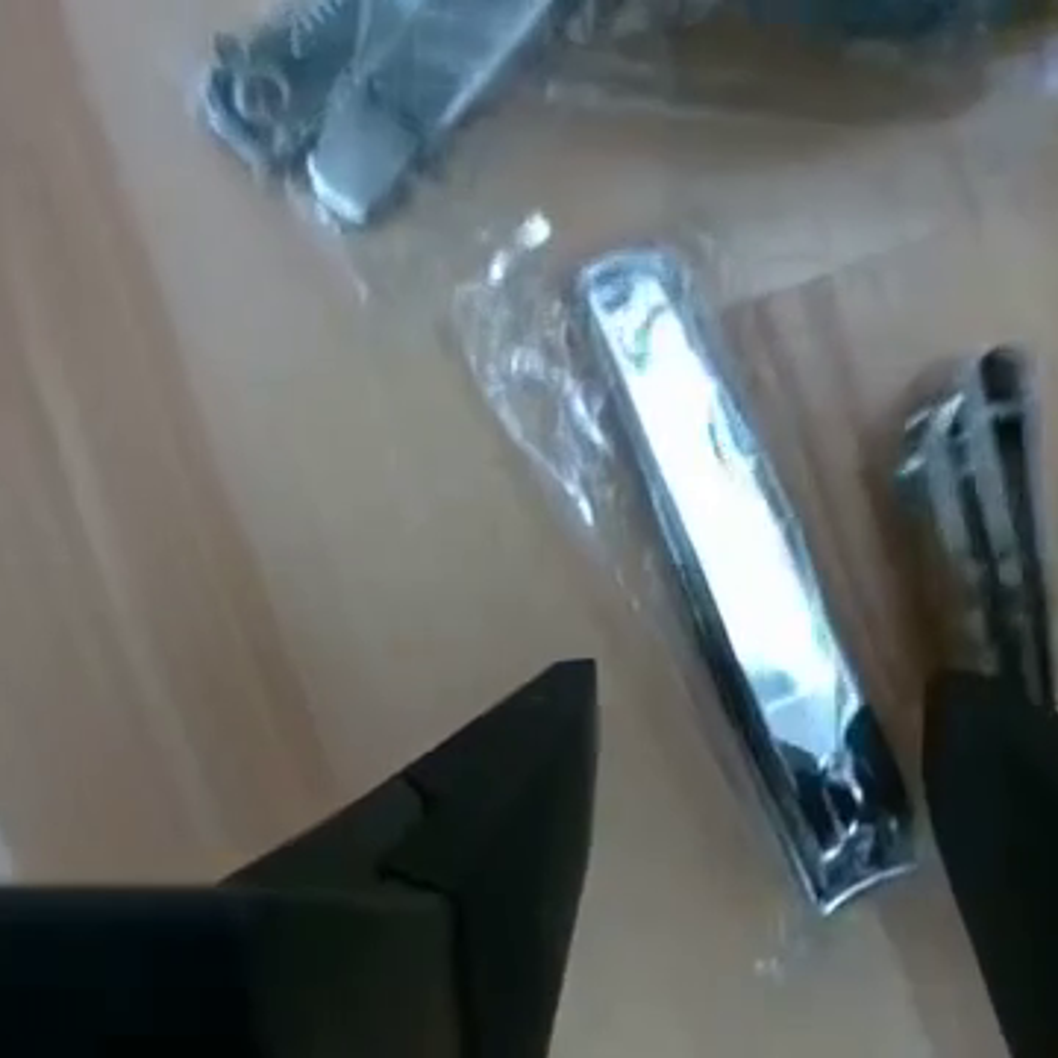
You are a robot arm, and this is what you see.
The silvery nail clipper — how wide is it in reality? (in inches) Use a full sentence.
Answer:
The physical width of the silvery nail clipper comes out to 0.6 inches.
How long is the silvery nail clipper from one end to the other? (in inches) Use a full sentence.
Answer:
The actual length of the silvery nail clipper is close to 3.1 inches.
